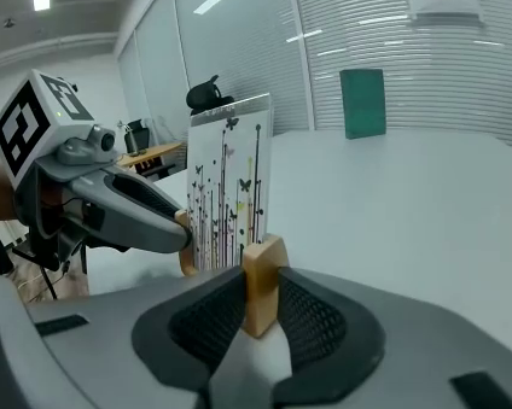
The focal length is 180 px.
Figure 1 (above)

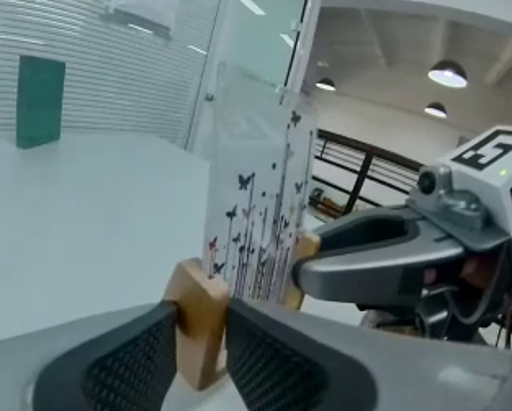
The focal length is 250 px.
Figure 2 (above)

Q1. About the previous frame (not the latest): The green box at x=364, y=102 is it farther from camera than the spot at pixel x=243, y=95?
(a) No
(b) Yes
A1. (a)

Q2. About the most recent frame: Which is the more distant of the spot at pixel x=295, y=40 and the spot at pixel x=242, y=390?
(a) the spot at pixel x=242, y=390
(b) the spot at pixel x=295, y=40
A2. (b)

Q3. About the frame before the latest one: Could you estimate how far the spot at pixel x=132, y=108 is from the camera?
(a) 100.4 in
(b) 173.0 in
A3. (a)

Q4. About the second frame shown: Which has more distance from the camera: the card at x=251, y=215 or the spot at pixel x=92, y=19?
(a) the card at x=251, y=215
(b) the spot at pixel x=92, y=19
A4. (b)

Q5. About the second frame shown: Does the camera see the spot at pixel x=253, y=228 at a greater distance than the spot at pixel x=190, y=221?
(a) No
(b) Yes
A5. (a)

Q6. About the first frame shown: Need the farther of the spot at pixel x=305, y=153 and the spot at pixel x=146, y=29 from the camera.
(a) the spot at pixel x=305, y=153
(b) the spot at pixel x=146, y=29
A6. (b)

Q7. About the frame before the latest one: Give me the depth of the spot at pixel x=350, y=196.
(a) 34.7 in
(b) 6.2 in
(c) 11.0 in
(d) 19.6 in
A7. (c)

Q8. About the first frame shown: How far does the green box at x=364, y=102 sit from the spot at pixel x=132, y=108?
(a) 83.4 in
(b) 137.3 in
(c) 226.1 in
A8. (b)

